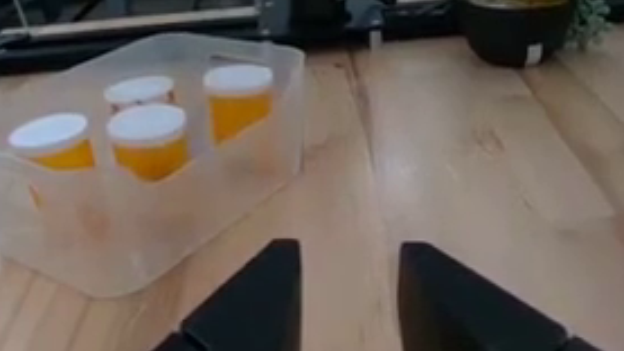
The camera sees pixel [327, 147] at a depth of 54.0cm.
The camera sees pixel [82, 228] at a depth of 37.1cm.
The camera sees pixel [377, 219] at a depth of 44.4cm.
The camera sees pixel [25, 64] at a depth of 75.6cm.
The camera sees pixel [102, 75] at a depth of 50.6cm.
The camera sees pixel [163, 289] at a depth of 39.7cm.
